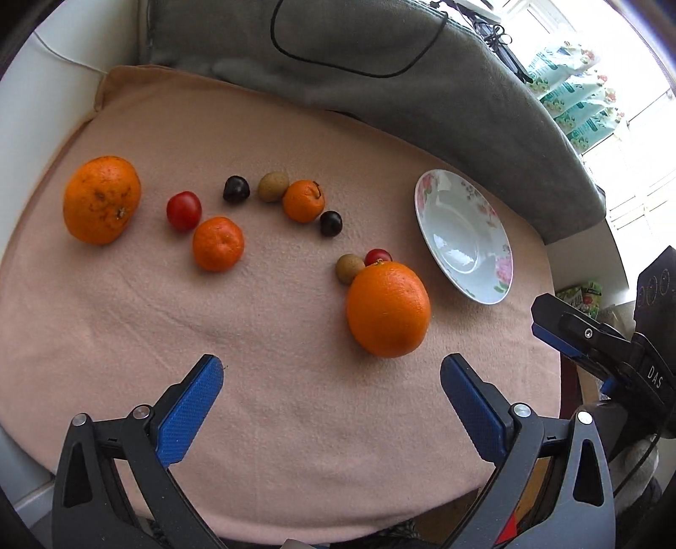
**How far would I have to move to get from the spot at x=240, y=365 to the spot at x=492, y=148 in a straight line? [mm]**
394 millimeters

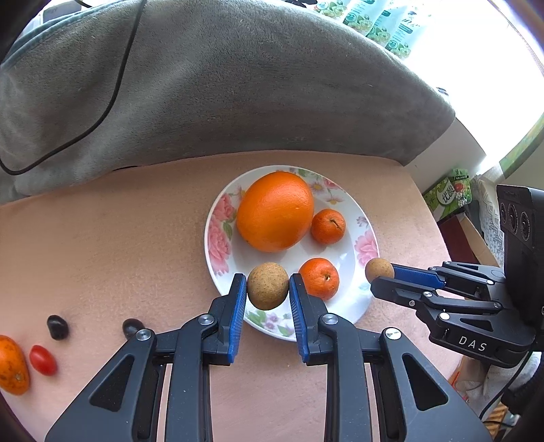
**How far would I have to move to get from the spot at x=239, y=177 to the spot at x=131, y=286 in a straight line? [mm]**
147 millimeters

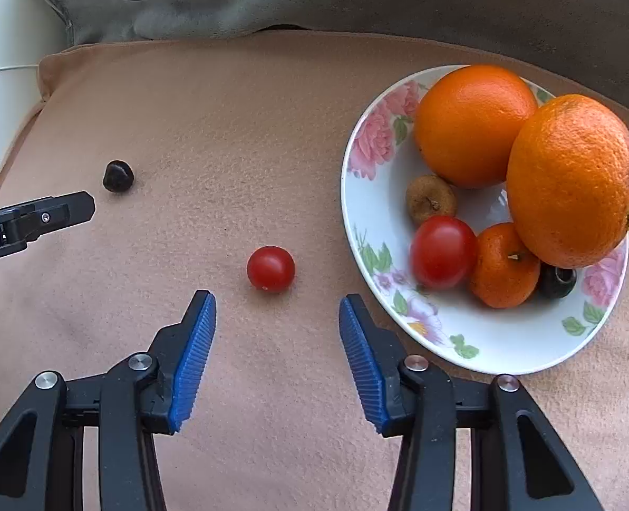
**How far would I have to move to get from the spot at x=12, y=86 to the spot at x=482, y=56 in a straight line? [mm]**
509 millimeters

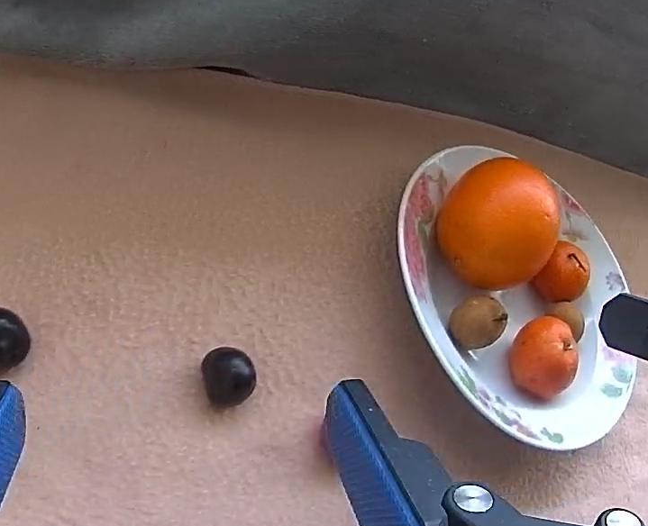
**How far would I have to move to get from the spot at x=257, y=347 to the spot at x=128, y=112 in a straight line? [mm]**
139 millimeters

